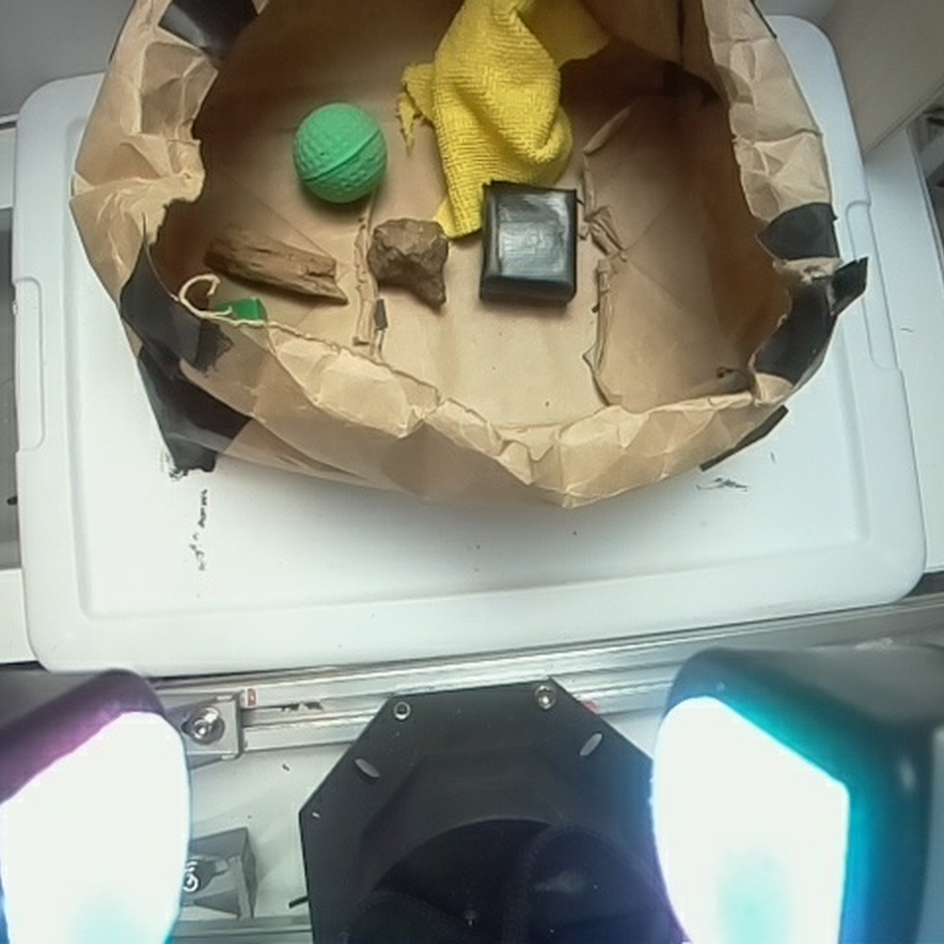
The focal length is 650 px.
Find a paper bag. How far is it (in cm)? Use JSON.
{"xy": [714, 284], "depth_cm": 29.1}
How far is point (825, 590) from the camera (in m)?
0.285
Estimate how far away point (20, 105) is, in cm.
32.1
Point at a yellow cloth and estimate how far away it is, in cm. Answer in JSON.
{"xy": [486, 89], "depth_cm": 26.2}
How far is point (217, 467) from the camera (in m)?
0.296
